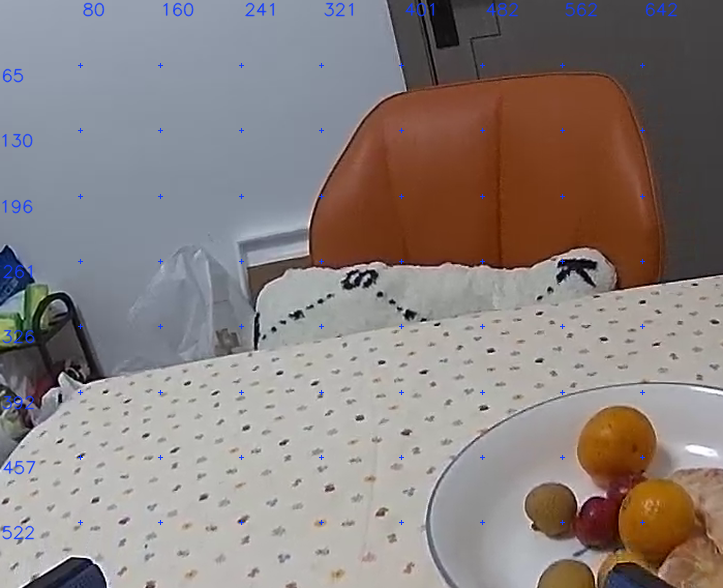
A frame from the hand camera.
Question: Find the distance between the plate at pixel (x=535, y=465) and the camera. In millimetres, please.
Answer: 411 millimeters

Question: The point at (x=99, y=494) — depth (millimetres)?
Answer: 522 millimeters

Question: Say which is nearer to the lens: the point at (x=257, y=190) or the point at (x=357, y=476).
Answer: the point at (x=357, y=476)

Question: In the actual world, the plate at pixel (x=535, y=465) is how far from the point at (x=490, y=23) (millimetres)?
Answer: 1508 millimeters

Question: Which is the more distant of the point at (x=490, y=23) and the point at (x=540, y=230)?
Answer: the point at (x=490, y=23)

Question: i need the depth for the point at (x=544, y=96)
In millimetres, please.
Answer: 928 millimeters

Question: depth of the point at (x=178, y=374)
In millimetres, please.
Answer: 697 millimeters

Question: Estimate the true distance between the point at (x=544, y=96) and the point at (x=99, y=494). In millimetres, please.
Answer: 701 millimeters

